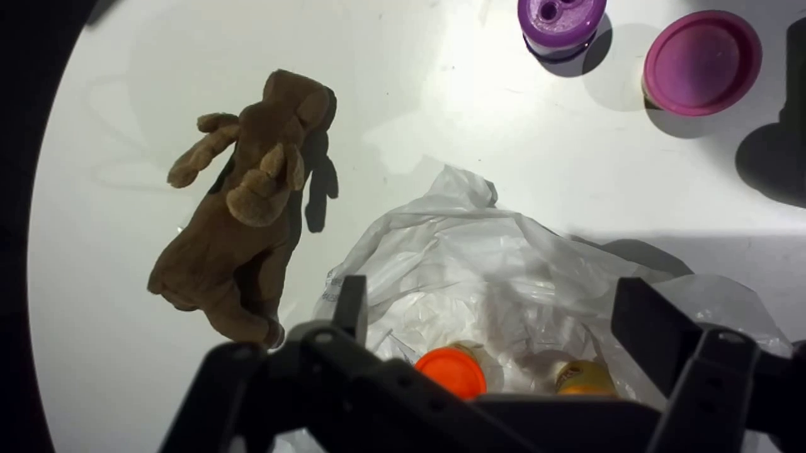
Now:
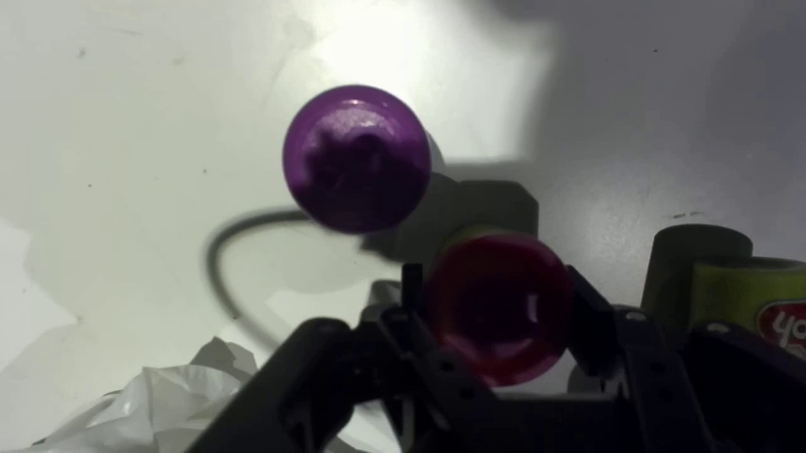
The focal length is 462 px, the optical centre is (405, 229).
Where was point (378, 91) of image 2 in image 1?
out of view
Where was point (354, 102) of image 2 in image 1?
out of view
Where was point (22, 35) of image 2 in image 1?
[348, 16]
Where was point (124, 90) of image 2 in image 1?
[403, 31]
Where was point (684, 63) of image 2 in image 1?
out of view
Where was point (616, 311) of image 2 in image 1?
on the gripper
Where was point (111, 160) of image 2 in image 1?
[398, 75]
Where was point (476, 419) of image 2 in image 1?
on the gripper
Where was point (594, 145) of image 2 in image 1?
out of view
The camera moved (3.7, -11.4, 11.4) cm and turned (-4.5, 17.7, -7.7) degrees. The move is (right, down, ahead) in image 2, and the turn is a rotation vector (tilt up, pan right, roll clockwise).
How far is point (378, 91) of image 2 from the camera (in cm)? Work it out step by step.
Match in image 1: out of view, so can't triangulate
Depth ≈ 13.4 cm
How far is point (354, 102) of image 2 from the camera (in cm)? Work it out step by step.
Match in image 1: out of view, so can't triangulate
Depth ≈ 13.2 cm
